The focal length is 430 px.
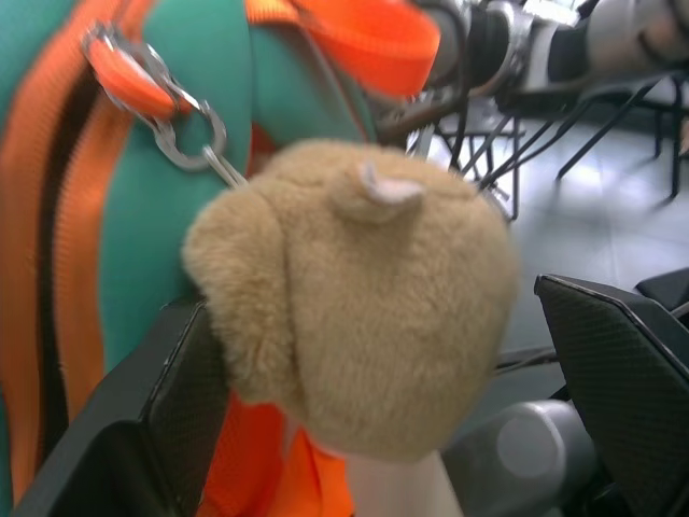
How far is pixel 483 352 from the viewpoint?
0.091m

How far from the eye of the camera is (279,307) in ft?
0.264

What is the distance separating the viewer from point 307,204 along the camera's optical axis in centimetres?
8.4

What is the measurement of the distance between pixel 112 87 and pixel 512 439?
448 mm

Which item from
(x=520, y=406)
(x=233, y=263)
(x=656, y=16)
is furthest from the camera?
(x=520, y=406)

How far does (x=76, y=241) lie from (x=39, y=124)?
25mm

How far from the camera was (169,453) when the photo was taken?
0.063m

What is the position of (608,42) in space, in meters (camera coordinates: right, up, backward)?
(0.171, 0.141, -0.271)

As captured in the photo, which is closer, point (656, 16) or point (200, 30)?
point (200, 30)

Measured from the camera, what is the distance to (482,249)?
0.090 metres

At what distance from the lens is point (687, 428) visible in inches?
2.41

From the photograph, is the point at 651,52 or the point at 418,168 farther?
the point at 651,52

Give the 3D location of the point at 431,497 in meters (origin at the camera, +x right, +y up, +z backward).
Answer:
(0.054, -0.149, -0.264)

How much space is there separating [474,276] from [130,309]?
70 millimetres

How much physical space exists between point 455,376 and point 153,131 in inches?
3.19

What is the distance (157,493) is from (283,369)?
0.029 meters

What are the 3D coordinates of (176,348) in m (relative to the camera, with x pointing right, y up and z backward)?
(-0.027, -0.014, -0.068)

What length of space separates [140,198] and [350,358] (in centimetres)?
5.3

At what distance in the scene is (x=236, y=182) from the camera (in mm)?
95

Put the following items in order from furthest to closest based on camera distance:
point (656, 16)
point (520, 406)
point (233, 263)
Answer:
point (520, 406)
point (656, 16)
point (233, 263)

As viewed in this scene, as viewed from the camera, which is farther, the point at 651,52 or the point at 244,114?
the point at 651,52

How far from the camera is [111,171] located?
0.085 metres

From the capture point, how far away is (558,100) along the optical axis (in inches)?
12.52
